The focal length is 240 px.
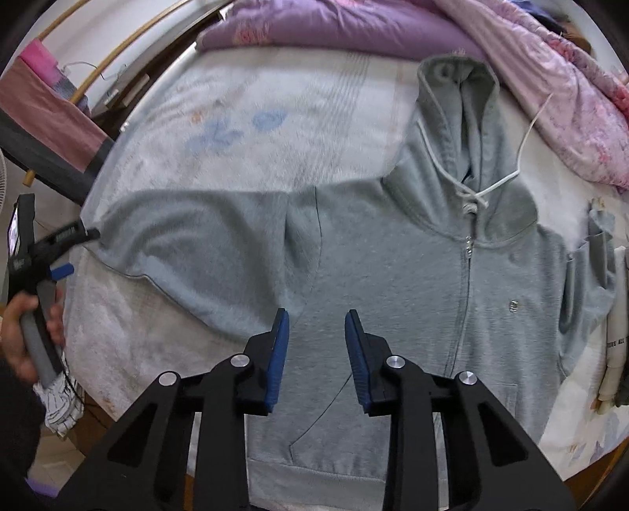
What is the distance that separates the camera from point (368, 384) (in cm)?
7.1

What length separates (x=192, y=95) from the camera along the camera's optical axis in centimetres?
40.5

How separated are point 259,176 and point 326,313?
212 mm

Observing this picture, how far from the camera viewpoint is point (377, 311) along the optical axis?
0.267 m

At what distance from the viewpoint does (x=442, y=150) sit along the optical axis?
0.305 m

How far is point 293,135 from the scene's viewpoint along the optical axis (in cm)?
34.8

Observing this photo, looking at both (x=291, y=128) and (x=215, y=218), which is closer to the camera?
(x=215, y=218)

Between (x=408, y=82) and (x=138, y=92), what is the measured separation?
1.315 m

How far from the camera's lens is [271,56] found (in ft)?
1.390

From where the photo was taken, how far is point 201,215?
1.001ft

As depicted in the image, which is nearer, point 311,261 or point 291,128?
point 311,261

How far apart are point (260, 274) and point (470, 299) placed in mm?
269

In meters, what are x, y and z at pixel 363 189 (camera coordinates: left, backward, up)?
(-0.066, -0.308, 0.087)

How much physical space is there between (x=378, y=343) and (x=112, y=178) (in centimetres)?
56.4

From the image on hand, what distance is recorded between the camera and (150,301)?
0.966 ft

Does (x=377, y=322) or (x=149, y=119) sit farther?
(x=149, y=119)

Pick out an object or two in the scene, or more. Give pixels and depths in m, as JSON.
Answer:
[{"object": "grey zip hoodie", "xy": [393, 283], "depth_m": 0.277}, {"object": "white fuzzy blanket", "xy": [256, 130], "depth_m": 0.358}]

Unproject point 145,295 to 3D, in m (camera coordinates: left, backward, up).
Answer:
(0.249, -0.297, -0.060)
